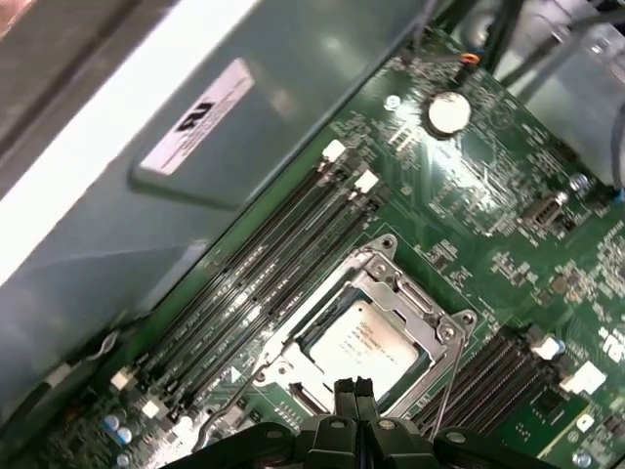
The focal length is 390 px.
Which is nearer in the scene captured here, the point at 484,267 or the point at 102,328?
the point at 102,328

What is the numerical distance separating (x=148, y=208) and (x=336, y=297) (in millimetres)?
114

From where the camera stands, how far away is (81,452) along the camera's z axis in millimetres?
202

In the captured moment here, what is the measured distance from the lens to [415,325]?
0.620 ft

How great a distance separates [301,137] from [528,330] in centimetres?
13.8

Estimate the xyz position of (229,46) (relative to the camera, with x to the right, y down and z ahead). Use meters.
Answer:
(-0.015, -0.036, 0.070)

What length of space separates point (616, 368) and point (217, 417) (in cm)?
20.6

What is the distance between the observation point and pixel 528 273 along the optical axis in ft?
0.637

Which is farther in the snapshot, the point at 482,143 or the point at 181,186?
the point at 482,143

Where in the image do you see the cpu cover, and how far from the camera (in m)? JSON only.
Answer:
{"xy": [395, 293], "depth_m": 0.189}

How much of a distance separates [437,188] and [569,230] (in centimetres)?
6.6

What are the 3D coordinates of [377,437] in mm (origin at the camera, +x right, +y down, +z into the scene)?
(17, 51, 100)

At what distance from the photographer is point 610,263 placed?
193 mm

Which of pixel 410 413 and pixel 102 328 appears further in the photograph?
pixel 410 413

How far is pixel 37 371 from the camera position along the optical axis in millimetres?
135

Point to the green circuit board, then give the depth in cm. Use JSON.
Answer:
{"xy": [469, 194], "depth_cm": 19.3}

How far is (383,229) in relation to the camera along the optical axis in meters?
0.195

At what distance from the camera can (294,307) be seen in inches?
7.71

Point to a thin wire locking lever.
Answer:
(451, 380)

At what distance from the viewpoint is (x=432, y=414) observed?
19.5 centimetres
